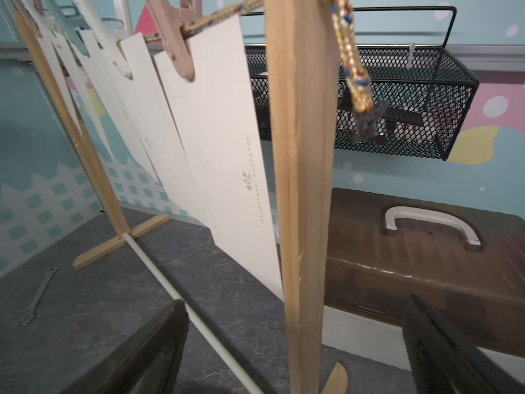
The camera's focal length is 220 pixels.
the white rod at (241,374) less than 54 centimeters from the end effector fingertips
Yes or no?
yes
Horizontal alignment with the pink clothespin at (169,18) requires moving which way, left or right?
left
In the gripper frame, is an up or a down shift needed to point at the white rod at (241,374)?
down
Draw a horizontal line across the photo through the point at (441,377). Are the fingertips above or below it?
above
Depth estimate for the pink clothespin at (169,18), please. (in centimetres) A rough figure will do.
11
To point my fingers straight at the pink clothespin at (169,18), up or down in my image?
up
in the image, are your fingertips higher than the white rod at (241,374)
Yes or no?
yes
